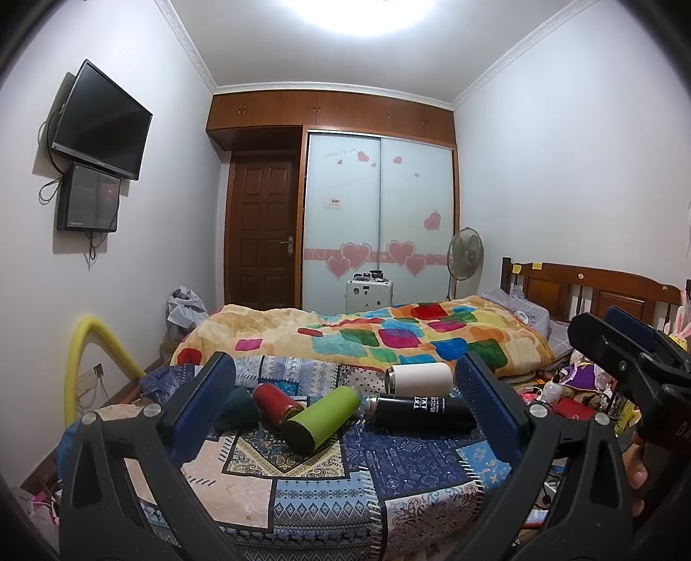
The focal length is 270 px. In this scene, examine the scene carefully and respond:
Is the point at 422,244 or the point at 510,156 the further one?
the point at 422,244

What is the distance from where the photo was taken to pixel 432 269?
2502mm

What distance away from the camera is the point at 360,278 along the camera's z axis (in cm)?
216.4

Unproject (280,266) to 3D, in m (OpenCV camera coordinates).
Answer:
(-0.751, -0.131, 2.958)

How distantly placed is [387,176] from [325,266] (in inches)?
40.82

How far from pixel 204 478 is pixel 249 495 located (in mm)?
74

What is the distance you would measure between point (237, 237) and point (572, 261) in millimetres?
3124

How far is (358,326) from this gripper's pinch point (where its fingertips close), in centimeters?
97.3

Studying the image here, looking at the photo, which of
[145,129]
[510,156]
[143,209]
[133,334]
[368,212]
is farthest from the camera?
[368,212]

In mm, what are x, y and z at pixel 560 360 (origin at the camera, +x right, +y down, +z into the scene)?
(1013, 393, 904)

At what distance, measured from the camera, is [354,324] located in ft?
3.670

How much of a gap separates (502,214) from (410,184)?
3.151 ft

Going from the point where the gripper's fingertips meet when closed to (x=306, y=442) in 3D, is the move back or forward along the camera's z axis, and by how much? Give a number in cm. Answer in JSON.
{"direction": "forward", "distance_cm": 21.4}

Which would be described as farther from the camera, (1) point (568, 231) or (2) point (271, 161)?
(2) point (271, 161)

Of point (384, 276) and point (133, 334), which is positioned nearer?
point (133, 334)

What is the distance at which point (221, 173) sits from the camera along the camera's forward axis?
2.758 m

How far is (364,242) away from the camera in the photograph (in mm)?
2430

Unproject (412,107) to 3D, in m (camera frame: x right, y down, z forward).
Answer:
(0.689, -1.778, 2.296)

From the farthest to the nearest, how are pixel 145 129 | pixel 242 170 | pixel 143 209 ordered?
pixel 242 170
pixel 143 209
pixel 145 129

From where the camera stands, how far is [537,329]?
107.0 cm

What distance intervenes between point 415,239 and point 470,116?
139.8cm

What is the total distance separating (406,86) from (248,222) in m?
2.277

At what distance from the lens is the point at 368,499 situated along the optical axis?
256 mm

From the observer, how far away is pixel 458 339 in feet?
3.336

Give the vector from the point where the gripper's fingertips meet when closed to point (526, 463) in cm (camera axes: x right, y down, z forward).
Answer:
(4.7, 1.3, -8.7)

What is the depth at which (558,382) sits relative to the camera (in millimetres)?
590

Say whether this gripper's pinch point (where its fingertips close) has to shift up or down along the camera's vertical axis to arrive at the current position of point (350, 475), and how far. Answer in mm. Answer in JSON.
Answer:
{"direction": "down", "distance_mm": 250}
